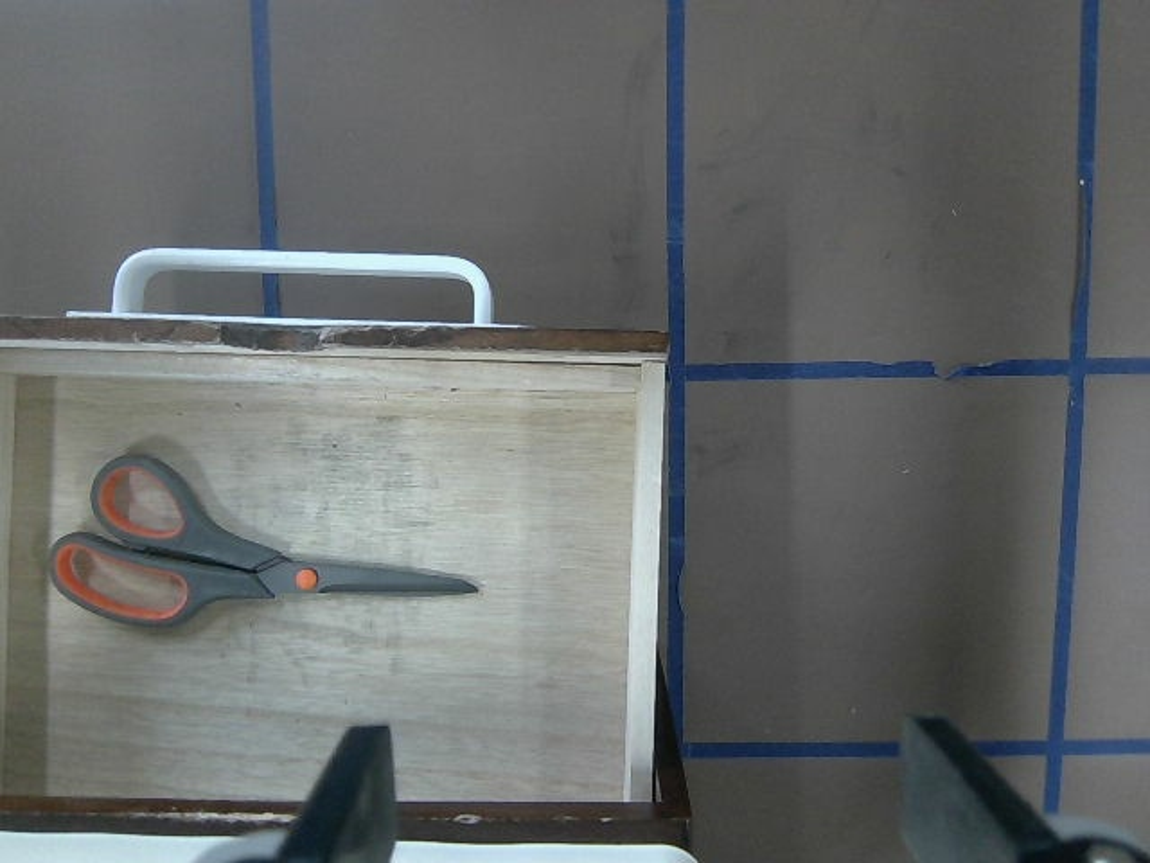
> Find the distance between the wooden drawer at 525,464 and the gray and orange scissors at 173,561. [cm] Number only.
17.2
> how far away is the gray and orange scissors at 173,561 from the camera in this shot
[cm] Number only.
39.1
